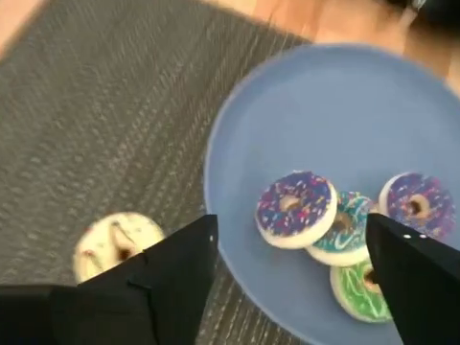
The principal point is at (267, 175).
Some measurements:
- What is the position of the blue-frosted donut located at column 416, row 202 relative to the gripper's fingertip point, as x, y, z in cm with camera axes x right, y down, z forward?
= (7.7, -0.3, 7.1)
